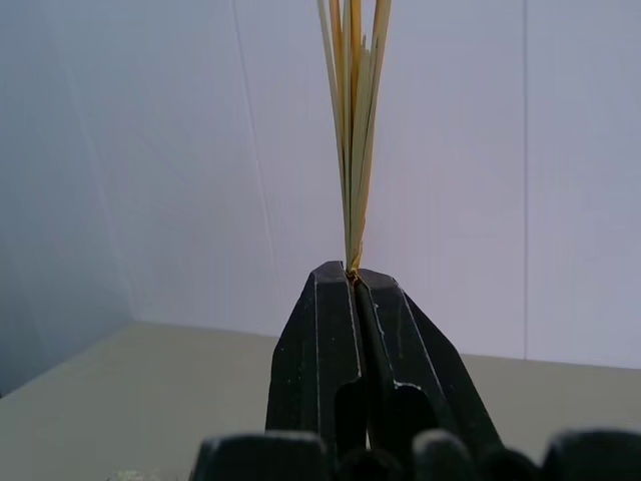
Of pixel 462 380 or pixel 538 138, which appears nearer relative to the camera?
pixel 462 380

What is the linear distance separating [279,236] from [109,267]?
0.459 m

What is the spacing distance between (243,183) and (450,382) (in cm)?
67.4

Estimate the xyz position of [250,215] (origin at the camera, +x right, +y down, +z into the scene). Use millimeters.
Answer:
(-116, -44, 720)

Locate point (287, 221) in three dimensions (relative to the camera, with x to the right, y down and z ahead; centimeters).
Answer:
(-4.7, -3.2, 69.1)

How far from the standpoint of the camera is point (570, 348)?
0.551 m

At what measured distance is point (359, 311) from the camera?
2.94 inches

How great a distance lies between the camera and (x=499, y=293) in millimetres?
573

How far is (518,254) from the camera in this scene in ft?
1.802

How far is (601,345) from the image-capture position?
534 mm

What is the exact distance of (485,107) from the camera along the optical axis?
514 millimetres

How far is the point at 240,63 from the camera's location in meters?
0.632

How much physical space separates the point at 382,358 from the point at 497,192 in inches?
21.31

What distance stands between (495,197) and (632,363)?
0.286 metres

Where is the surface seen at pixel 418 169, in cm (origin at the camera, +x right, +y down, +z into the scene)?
(15.0, -10.2, 57.2)

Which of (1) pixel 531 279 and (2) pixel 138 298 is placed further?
(2) pixel 138 298

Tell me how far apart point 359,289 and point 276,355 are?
22 millimetres

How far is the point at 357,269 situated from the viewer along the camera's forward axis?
8.8 centimetres

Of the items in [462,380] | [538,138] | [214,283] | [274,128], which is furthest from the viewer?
[214,283]

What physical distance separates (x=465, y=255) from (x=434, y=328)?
0.547 metres

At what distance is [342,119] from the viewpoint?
88 mm

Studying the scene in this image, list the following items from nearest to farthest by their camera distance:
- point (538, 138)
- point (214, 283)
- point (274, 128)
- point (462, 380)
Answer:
point (462, 380), point (538, 138), point (274, 128), point (214, 283)

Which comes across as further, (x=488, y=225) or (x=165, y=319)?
(x=165, y=319)
